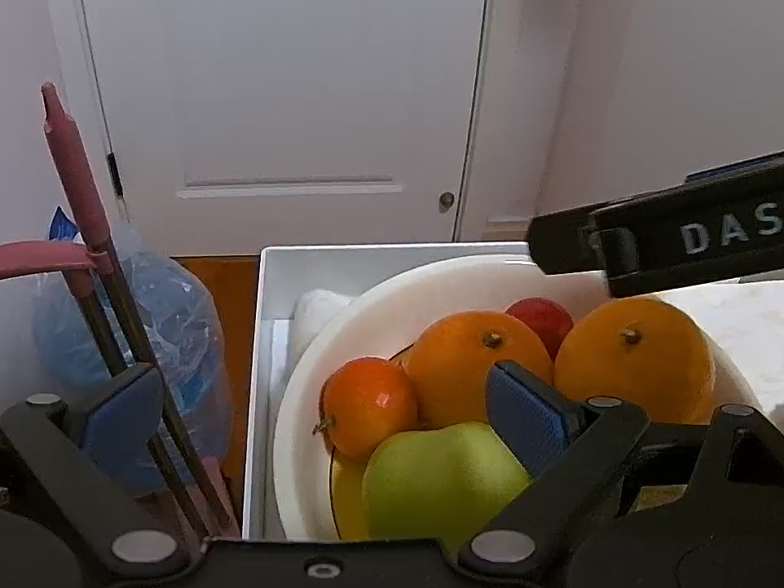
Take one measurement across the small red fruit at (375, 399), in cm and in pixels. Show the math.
Physical span ≈ 3.6 cm
Edges: (322, 432), (409, 379)
Span in pixels = √((409 − 322)² + (432 − 379)²) = 102 px
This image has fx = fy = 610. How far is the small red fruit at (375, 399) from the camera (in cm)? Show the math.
Distance = focal length × physical span ÷ span in pixels = 610 × 3.6 ÷ 102 = 21.5 cm
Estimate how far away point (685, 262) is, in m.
0.113
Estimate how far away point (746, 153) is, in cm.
62.4
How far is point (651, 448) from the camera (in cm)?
8.5
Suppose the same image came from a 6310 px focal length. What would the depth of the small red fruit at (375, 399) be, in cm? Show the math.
Distance = focal length × physical span ÷ span in pixels = 6310 × 3.6 ÷ 102 = 222.7 cm
